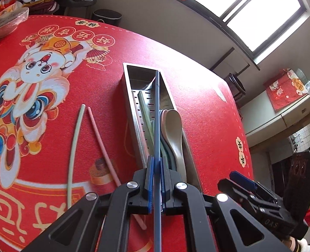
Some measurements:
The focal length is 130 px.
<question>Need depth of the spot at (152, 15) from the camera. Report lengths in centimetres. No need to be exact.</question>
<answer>83 cm from the camera.</answer>
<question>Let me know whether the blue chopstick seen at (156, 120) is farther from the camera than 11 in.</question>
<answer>nope</answer>
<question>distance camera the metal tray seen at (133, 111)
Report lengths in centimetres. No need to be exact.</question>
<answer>Depth: 21 cm.</answer>
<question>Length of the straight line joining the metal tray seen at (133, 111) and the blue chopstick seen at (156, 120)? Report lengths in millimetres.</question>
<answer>Close to 70 mm.</answer>
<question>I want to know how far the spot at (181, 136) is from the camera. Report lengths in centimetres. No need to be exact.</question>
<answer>The spot at (181, 136) sits about 24 cm away.</answer>
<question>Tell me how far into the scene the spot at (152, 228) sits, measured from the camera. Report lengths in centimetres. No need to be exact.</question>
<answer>Around 17 cm.</answer>
